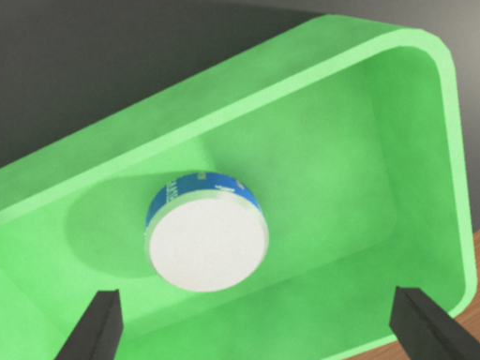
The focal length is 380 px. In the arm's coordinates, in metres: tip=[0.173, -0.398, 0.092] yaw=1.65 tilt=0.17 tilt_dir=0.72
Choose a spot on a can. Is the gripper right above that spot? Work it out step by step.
Can: at (204, 232)
Going straight down, the gripper lands at: (212, 150)
Offset right in the picture ≈ -0.009 m
Offset up in the picture ≈ -0.042 m
Picture right, in the arm's axes = (cos(yaw), sin(yaw)) = (cos(1.65), sin(1.65)) = (-0.079, 0.997)
Picture up, in the arm's axes = (-sin(yaw), cos(yaw)) = (-0.997, -0.079)
Move = offset right · picture right + offset up · picture up = -0.009 · (-0.079, 0.997) + (-0.042) · (-0.997, -0.079) = (0.043, -0.006) m
New position = tip + move = (0.173, -0.398) + (0.043, -0.006) = (0.216, -0.404) m
Distance to move = √(0.043² + (-0.006)²) = 0.043 m
Lined up (within 0.02 m)? 0.043 ≥ 0.02, so no
